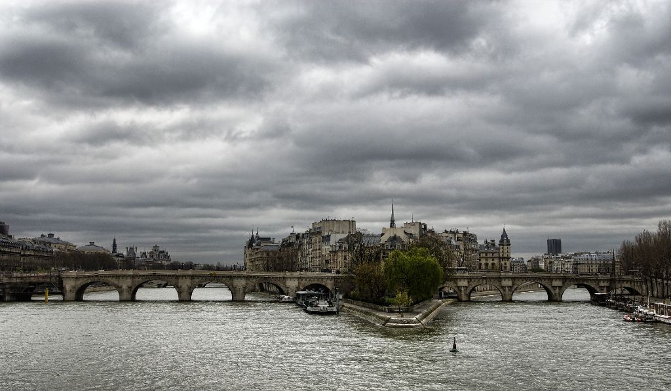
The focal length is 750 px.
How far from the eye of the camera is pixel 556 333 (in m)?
70.1

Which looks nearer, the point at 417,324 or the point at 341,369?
the point at 341,369

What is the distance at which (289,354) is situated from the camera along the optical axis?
55094 millimetres

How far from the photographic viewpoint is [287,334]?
69312 millimetres

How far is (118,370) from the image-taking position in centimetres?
4781

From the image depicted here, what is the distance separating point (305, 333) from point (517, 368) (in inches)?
1015

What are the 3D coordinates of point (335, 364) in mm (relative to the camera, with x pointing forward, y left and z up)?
(50000, -22, -11249)

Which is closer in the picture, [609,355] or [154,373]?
[154,373]

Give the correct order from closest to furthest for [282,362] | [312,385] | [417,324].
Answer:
1. [312,385]
2. [282,362]
3. [417,324]

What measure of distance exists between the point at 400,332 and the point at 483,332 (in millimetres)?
7855

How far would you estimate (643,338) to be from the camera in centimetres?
6738

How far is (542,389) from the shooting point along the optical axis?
4178 centimetres

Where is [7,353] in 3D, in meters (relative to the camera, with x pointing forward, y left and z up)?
(55.47, 24.26, -11.66)

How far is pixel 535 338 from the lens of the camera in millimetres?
65562

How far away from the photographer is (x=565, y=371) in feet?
157

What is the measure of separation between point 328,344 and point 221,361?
11685mm

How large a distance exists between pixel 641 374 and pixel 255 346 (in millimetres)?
28871

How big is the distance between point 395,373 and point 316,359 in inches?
317

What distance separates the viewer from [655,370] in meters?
48.4

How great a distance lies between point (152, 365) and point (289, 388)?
12871 millimetres

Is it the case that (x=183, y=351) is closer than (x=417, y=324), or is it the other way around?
(x=183, y=351)

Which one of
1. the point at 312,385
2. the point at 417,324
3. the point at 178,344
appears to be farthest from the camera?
the point at 417,324

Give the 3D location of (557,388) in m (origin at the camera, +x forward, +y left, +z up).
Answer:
(42.28, -12.54, -10.84)
